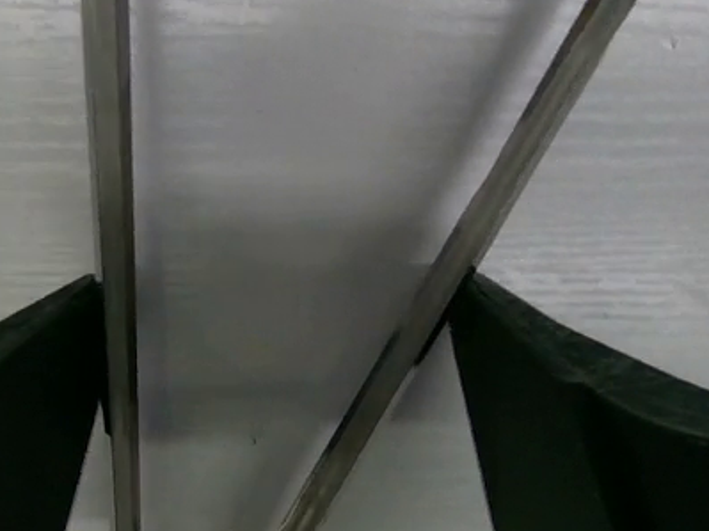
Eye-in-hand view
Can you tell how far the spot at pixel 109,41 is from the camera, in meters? Approximately 0.134 meters.
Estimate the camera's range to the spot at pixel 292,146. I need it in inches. Approximately 5.6 inches.
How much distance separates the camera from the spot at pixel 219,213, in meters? Approximately 0.146 meters.
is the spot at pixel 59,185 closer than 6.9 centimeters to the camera No.
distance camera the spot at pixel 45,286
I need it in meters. Approximately 0.148 meters.
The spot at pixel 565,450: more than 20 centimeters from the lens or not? No.
